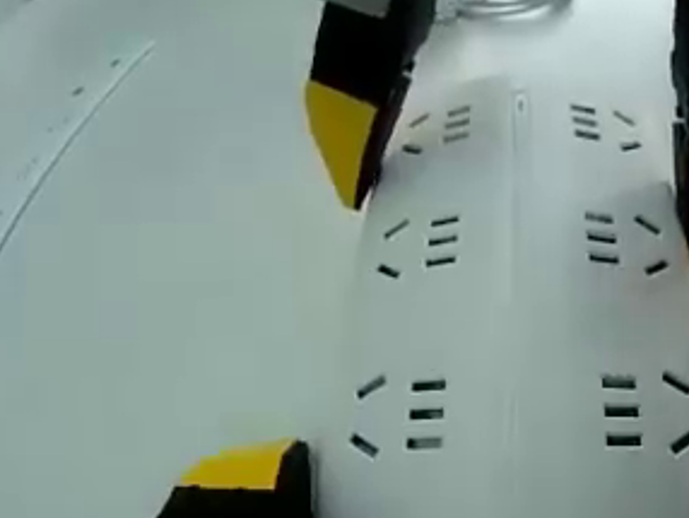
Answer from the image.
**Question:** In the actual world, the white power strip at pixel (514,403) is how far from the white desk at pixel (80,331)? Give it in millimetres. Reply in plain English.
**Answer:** The straight-line distance between the white power strip at pixel (514,403) and the white desk at pixel (80,331) is 169 mm.

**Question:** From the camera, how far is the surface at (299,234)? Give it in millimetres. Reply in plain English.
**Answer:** The camera's distance to the surface at (299,234) comes out to 182 mm.

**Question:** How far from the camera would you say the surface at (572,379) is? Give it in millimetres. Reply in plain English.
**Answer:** The surface at (572,379) is at a depth of 93 mm.

